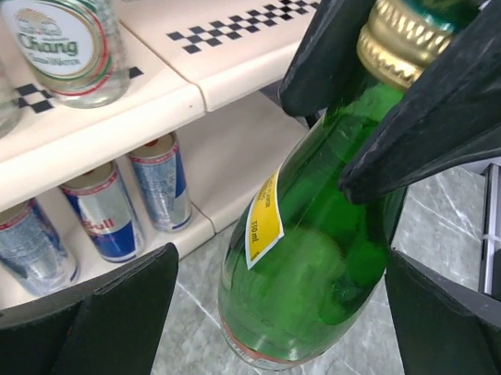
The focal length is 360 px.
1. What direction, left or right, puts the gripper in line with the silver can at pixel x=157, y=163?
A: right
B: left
B
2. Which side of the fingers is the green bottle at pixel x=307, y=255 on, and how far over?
Right: 0.4in
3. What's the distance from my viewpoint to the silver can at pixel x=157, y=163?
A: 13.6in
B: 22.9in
A
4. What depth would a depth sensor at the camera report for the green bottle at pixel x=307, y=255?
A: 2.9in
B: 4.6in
B
